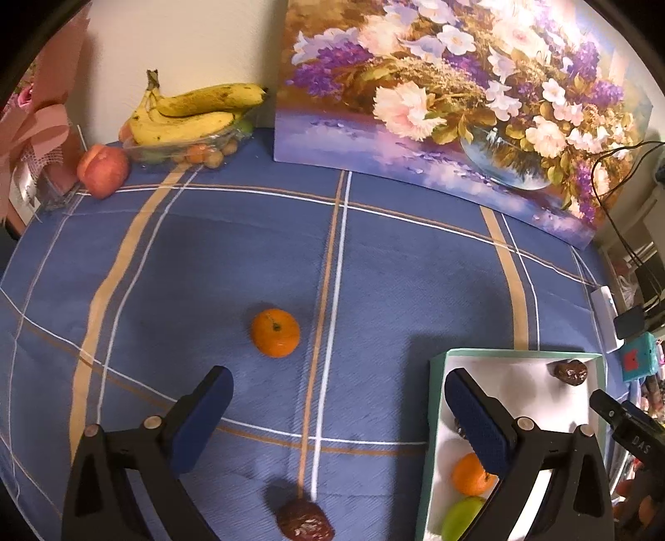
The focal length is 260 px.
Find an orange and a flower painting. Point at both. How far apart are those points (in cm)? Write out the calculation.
Orange: pixel (275, 331), depth ~ 17.1 cm
Flower painting: pixel (497, 104), depth ~ 19.4 cm
Gap across the image ~ 34.1 cm
Depth gap = 19.4 - 17.1 = 2.3 cm
Distance = sqrt(gap across the image**2 + depth gap**2) = sqrt(34.1**2 + 2.3**2) = 34.2 cm
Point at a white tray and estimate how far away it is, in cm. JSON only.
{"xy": [520, 378], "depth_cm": 19.9}
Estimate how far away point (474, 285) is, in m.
0.237
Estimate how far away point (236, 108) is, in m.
0.235
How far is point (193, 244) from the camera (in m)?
0.218
